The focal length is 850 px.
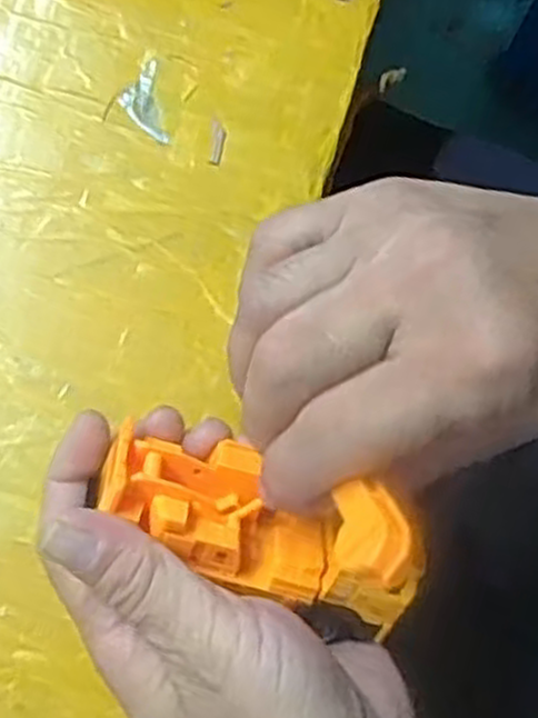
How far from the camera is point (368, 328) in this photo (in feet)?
0.739

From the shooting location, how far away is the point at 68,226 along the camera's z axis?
364 millimetres

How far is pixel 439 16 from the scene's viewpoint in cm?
126.3

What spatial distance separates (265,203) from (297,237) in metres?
0.124

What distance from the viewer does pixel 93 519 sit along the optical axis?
243 millimetres

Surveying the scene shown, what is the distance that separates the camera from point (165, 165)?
377 millimetres

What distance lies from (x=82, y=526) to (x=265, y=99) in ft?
0.754

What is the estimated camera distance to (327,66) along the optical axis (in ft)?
1.304

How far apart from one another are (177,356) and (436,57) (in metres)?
1.084

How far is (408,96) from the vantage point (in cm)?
132.2

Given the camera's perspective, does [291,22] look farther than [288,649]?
Yes

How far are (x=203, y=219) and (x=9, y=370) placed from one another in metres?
0.106

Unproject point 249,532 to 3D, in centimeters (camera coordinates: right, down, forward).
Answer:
(-0.7, 5.7, 28.2)

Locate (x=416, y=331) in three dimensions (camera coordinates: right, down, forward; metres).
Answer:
(0.036, -0.007, 0.221)

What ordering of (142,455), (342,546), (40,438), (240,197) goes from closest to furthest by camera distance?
1. (342,546)
2. (142,455)
3. (40,438)
4. (240,197)

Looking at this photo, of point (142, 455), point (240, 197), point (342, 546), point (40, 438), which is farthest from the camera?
point (240, 197)

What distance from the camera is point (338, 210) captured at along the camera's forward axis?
25.7 cm

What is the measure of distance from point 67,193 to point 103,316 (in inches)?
2.32

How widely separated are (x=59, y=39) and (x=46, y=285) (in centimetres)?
12.3

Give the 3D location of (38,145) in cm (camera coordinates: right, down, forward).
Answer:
(-10.4, -9.7, 37.2)

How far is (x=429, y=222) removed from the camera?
235 mm

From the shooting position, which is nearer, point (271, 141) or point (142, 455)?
point (142, 455)

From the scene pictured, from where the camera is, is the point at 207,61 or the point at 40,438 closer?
the point at 40,438
